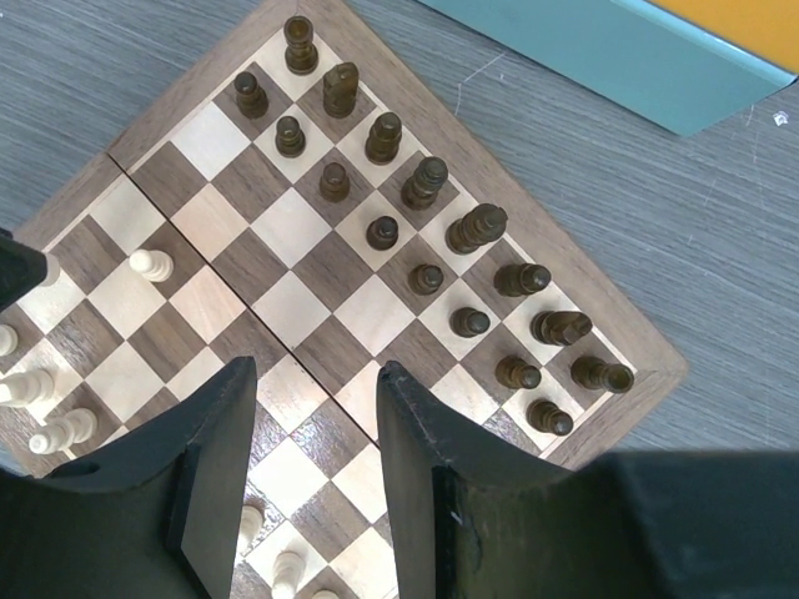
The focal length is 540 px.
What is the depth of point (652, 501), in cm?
3.2
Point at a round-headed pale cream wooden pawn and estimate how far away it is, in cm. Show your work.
Position in the image: (66, 431)
Endpoints: (29, 444), (96, 419)
Apparent size = √((96 - 29)² + (444 - 419)²) = 72 px
Actual size ≈ 3.4 cm
Depth = focal length × actual size / apparent size = 540 × 3.4 / 72 = 25.5 cm
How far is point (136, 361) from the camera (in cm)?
27.7
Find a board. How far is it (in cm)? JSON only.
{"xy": [280, 292], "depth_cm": 27.5}
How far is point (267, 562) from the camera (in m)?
0.27
